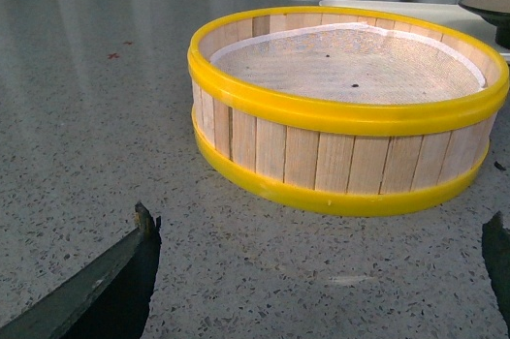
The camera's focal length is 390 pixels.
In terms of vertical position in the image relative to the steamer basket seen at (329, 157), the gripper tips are further down.
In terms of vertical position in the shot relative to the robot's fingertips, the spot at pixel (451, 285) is further down.
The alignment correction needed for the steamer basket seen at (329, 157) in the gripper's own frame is 2 cm to the right and 3 cm down.
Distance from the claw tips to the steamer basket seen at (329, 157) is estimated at 10 cm.
